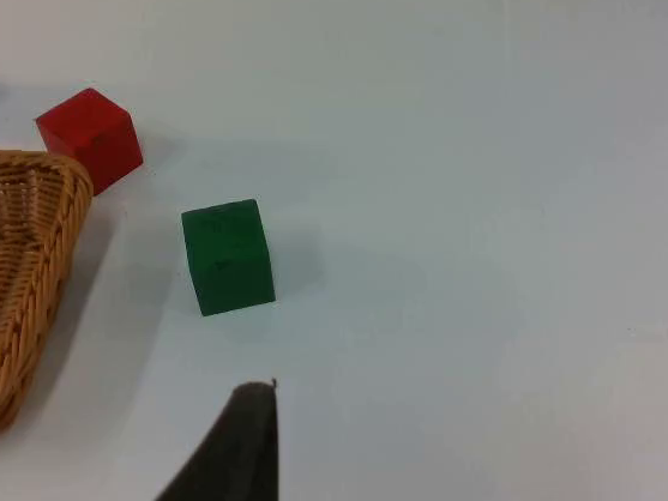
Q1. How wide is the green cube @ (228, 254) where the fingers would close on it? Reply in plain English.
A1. The real-world width of the green cube @ (228, 254) is close to 4.8 cm.

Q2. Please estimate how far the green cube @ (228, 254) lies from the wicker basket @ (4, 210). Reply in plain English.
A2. In the real scene, the green cube @ (228, 254) and the wicker basket @ (4, 210) are separated by 16.7 cm, point to point.

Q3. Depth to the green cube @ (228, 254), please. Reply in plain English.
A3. From where the picture was taken, the green cube @ (228, 254) is about 43.8 cm away.

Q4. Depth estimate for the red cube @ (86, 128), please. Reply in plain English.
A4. The red cube @ (86, 128) appears at a camera distance of 51.3 cm.

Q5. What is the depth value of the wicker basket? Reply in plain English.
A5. The distance between the lens and the wicker basket is 49.2 cm.

